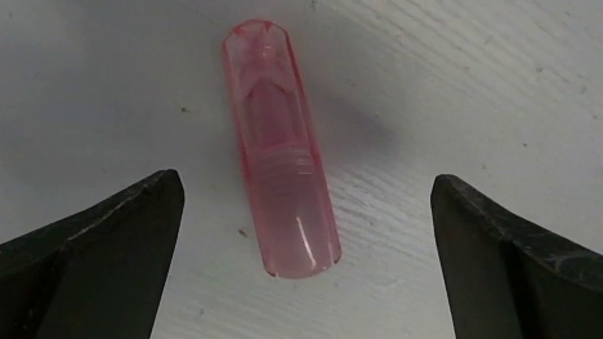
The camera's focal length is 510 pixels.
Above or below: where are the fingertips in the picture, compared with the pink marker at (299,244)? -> above
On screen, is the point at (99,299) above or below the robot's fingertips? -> below
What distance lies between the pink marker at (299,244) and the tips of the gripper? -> 29mm
